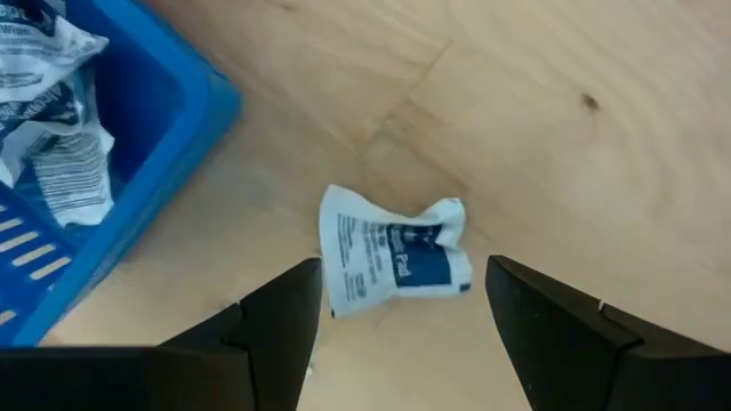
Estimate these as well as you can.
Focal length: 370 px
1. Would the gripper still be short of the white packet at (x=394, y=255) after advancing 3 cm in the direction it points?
No
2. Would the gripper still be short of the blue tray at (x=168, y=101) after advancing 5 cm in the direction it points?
No
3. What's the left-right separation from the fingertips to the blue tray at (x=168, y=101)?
Roughly 7.7 cm to the left.
